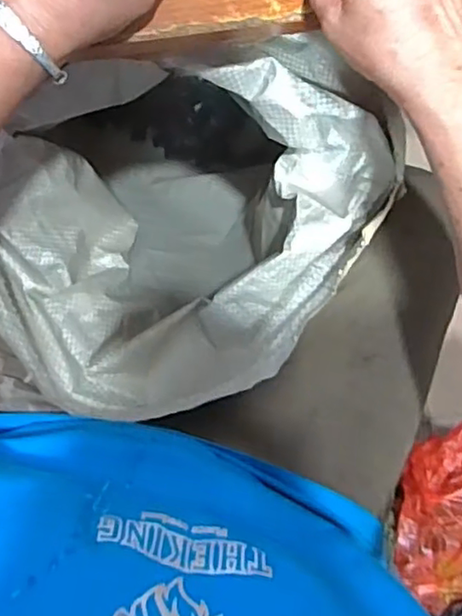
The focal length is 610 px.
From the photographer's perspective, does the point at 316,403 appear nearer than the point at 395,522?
Yes

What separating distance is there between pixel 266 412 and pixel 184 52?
0.28 m

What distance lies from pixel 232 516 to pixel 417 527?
36.5 centimetres

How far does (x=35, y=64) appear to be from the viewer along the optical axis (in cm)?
30.9

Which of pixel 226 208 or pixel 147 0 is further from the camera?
pixel 226 208

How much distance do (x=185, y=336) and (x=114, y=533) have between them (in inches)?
9.32

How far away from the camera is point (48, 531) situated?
303mm

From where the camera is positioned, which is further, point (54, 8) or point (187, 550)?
point (187, 550)

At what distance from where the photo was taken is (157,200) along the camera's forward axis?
0.85 metres

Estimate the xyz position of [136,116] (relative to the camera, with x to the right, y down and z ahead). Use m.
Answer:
(-0.152, -0.309, 0.934)

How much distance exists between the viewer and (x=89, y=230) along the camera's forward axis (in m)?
0.57

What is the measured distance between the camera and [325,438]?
1.608 ft

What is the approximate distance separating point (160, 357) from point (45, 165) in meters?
0.19

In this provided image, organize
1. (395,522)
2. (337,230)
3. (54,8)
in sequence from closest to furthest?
(54,8) < (337,230) < (395,522)

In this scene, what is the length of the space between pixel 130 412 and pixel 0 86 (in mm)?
287

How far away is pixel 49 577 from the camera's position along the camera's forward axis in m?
0.29

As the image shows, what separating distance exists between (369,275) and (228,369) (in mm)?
137

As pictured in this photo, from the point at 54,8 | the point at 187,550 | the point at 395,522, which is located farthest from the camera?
the point at 395,522

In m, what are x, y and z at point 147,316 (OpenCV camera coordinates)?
(-0.077, 0.006, 0.559)

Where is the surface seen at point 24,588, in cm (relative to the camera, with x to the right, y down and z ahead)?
(-9.1, 12.0, 28.1)

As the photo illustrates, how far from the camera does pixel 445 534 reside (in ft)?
2.22

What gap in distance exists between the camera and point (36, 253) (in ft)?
1.67

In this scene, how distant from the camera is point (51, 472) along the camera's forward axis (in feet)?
1.13
